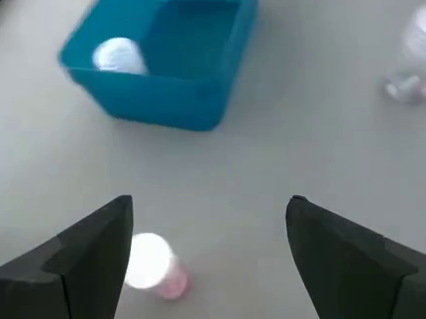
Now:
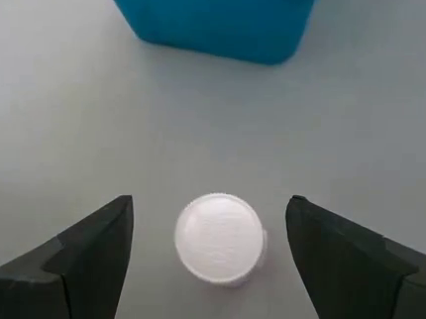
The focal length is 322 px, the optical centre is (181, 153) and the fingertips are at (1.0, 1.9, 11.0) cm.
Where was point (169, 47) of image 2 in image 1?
[132, 120]
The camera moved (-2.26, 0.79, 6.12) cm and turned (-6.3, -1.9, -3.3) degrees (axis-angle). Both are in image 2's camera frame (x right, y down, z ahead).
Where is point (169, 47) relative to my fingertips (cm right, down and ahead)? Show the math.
Same point in image 1: (132, 120)
Lens distortion: small
With the camera's turn undone = (132, 120) rotated by (6.3, 1.9, 3.3) degrees = (145, 81)
Disparity in y = 81 − 47 = 34 px
Pixels from centre = 81 − 153 = -72 px
Depth = (focal length × move down − pixels from centre × move ahead) ÷ disparity = (322 × 0.79 − (-72) × 6.12) ÷ 34 = (254.38 − (-440.64)) ÷ 34 = 695.02 ÷ 34 = 20.4 cm
Right of the camera = (x − centre x) × depth ÷ focal length = (169 − 181) × 20.4 ÷ 322 = -0.8 cm
Down from the camera = (y − centre y) × depth ÷ focal length = (47 − 153) × 20.4 ÷ 322 = -6.7 cm
From the fingertips = (right, down, depth) − fingertips = (-0.8, -6.7, 20.4) − (1.0, 1.9, 11.0) = (-1.8, -8.6, 9.4) cm
Between the fingers? no
